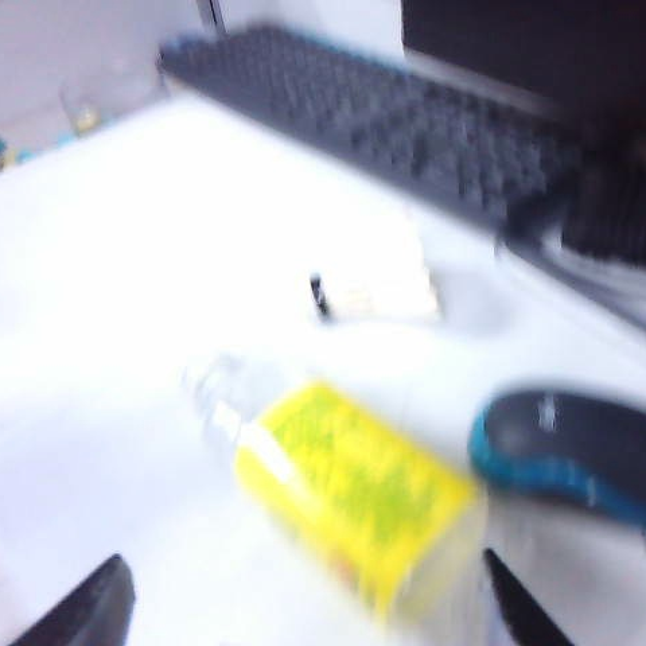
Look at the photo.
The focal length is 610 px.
> The gripper is over the mouse at x=588, y=459 and must go to the bottle at x=360, y=505. Which way across the image should it move, right or left?
left
> A hand sweeping in sideways from the right side of the frame would come level with which one first, the bottle at x=360, y=505 or the mouse at x=588, y=459?
the mouse
